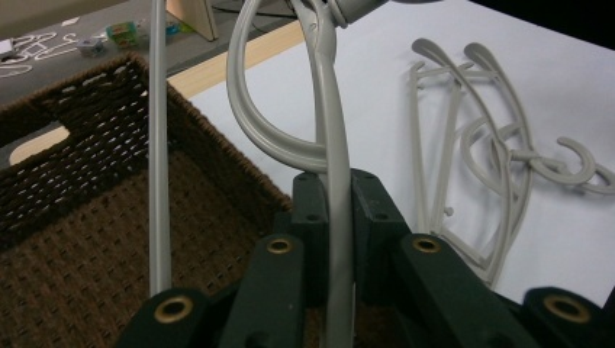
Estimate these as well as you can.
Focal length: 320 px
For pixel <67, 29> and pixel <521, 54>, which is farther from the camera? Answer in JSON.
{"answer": "pixel <67, 29>"}
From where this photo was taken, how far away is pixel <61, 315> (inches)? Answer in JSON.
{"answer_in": 10.7}
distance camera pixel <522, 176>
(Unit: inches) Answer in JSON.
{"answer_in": 14.2}
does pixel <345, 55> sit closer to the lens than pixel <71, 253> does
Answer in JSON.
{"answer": false}
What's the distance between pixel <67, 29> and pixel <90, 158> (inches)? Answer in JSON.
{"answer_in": 83.0}
